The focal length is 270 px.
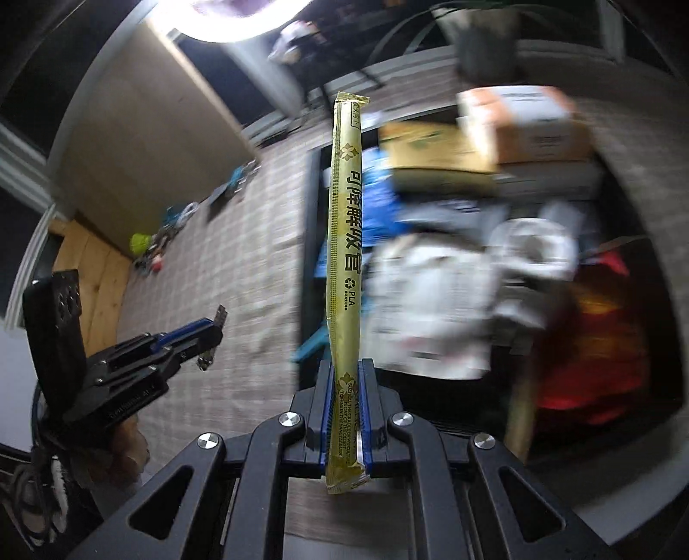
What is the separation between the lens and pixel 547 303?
0.373 feet

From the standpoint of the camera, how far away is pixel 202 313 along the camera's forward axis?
34.1 centimetres

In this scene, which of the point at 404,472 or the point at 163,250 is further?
the point at 163,250

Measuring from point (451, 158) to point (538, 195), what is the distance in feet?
0.28

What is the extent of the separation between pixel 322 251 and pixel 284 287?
78 mm

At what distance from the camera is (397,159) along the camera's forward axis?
0.18 meters

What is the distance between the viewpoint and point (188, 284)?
0.39 meters

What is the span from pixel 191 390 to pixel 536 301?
386 millimetres

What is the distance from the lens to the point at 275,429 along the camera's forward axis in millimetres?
66

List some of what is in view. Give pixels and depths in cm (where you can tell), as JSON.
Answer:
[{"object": "long yellow straw packet", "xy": [343, 241]}, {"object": "tan box", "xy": [435, 147], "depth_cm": 19.2}]

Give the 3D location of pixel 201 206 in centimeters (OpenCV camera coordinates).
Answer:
(-28.8, -17.7, 46.6)

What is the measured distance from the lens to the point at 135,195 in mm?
420

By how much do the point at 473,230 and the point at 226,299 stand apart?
29.5 cm

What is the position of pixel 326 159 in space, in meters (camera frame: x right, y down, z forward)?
(-0.020, -0.153, 0.276)

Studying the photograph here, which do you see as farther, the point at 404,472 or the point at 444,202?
the point at 444,202

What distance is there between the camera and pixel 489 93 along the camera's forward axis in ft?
0.51

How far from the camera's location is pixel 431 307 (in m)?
0.14

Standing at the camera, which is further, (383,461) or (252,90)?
(252,90)
